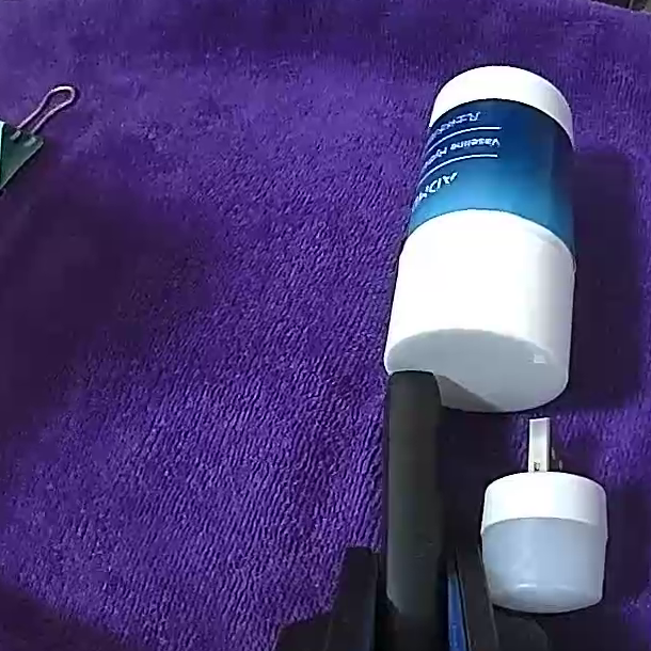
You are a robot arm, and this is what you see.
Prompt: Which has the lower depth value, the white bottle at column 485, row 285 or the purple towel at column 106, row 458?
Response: the white bottle

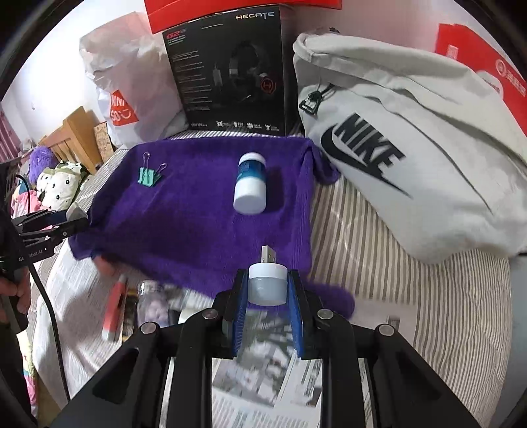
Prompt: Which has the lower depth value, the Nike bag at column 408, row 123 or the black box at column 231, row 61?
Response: the Nike bag

